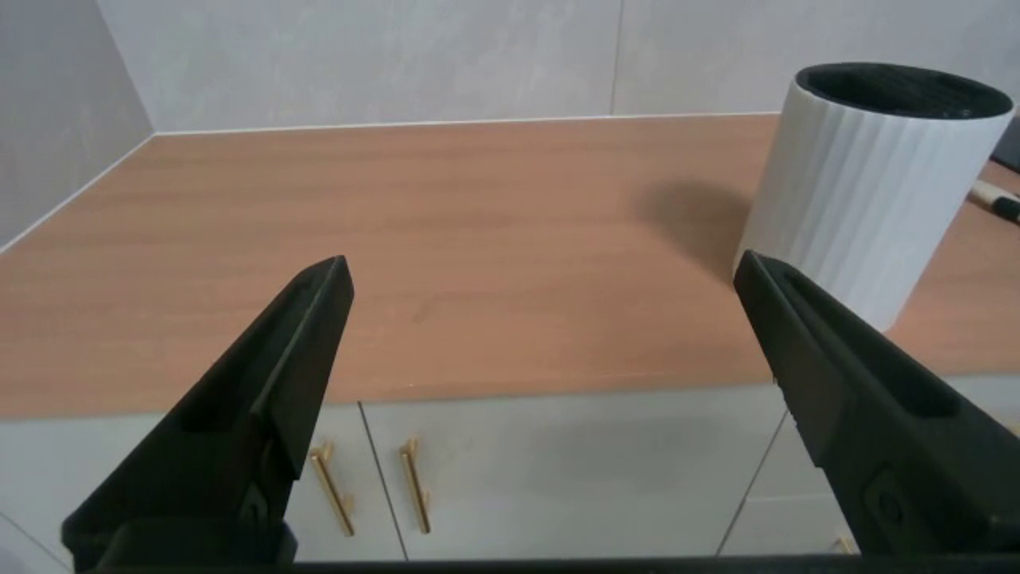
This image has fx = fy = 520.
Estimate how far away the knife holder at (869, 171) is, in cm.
38.2
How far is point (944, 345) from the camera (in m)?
0.451
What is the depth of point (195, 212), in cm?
67.2
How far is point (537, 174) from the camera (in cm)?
74.1
